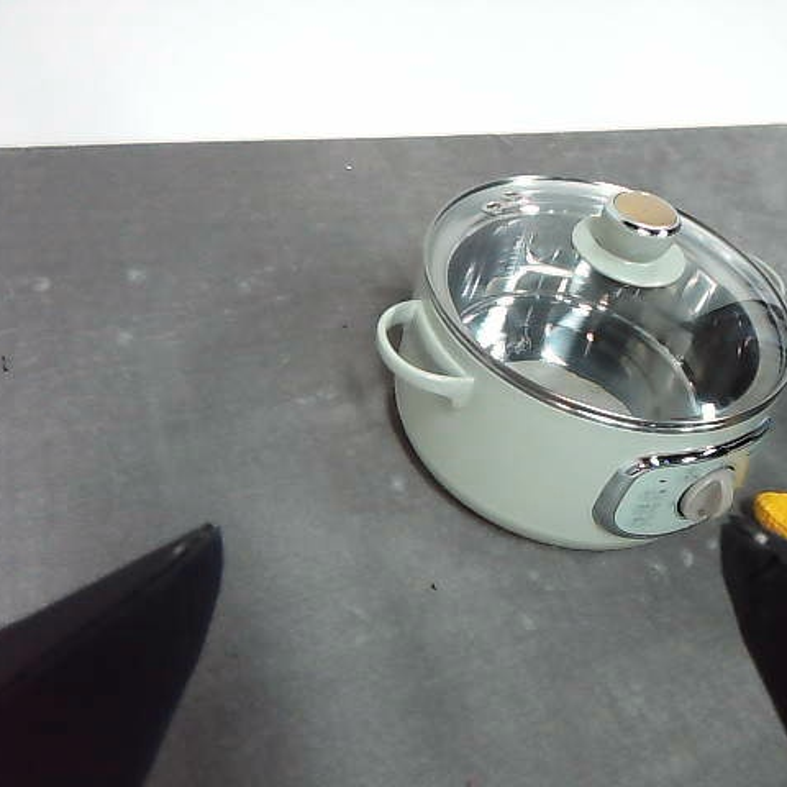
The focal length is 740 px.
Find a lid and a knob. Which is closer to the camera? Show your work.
Lid: pixel (636, 340), depth ~ 57.3 cm
Knob: pixel (707, 499), depth ~ 42.4 cm
Comparison: 42.4 < 57.3
Closer to the camera: knob
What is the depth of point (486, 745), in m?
0.394
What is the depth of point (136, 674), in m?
0.103
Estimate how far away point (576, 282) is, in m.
0.549
